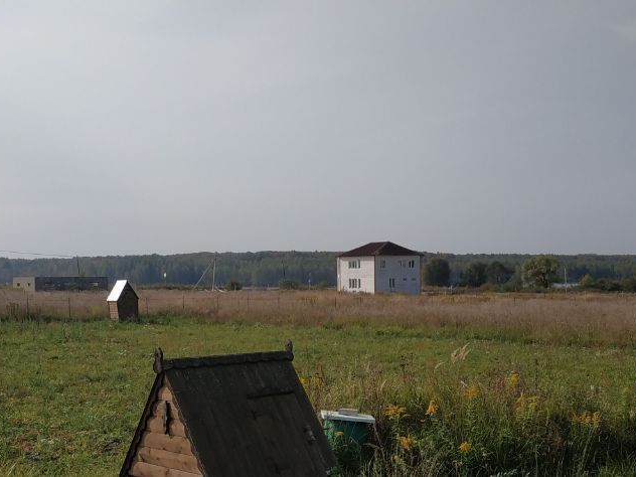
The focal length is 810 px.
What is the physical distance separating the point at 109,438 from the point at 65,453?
31.5 inches

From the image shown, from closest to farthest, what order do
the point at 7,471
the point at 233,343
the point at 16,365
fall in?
1. the point at 7,471
2. the point at 16,365
3. the point at 233,343

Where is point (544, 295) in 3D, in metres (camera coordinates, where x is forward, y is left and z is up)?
(59.25, -16.66, -4.19)

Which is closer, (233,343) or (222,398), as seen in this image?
(222,398)

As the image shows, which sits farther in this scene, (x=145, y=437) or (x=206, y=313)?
(x=206, y=313)

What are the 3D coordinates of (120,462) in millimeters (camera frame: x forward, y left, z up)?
(8993, 2190, -2482)

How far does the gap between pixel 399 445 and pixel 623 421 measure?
2.88 metres

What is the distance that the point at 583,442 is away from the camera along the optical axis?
8.66m

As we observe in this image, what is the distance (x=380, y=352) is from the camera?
67.0ft

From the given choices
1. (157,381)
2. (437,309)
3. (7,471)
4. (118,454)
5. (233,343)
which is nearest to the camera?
(157,381)

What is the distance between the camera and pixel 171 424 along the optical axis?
559cm

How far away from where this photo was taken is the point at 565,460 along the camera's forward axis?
8.48m

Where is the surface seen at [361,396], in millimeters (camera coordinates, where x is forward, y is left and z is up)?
(9143, -495, -1793)

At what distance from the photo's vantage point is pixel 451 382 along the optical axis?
9927 millimetres

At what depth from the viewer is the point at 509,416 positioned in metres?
8.60

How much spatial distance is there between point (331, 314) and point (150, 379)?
15601mm

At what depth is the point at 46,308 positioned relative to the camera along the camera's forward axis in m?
34.0

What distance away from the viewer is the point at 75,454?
956 cm

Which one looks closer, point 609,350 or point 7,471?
point 7,471

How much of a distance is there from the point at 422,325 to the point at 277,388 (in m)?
21.4

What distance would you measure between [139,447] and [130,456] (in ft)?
0.35

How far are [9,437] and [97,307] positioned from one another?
26.0m

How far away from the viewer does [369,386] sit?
31.1 feet
